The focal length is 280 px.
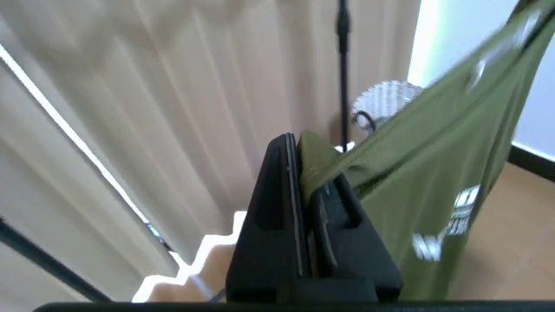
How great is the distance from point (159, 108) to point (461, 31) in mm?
1255

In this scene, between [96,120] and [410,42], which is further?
[410,42]

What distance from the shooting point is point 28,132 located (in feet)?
1.847

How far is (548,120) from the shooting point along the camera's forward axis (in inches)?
42.86

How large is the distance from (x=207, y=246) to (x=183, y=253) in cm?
8.7

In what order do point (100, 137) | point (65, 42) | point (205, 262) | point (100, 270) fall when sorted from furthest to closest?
point (205, 262), point (100, 270), point (100, 137), point (65, 42)

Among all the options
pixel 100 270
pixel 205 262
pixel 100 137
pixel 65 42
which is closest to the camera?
pixel 65 42

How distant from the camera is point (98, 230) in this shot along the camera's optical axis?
74.2 centimetres

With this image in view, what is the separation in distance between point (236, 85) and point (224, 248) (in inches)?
24.36

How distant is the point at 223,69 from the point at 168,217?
465 mm

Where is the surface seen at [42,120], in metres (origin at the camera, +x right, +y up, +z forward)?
(-0.471, 0.072, 0.569)

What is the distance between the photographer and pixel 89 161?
666mm

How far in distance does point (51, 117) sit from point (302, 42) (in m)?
0.649

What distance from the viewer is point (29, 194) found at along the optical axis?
0.601 meters

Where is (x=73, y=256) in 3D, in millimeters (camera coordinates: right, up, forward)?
(-531, -267, 739)

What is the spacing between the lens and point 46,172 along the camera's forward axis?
0.610 meters

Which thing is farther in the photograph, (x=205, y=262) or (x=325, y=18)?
(x=205, y=262)

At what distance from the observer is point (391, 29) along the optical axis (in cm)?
102.0

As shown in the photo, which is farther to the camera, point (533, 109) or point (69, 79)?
point (533, 109)

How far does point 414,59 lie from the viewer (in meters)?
1.183

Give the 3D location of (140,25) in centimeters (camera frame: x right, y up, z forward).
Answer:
(-27.7, 27.0, 57.9)

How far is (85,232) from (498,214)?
4.590 ft

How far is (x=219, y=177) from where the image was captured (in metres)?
0.894
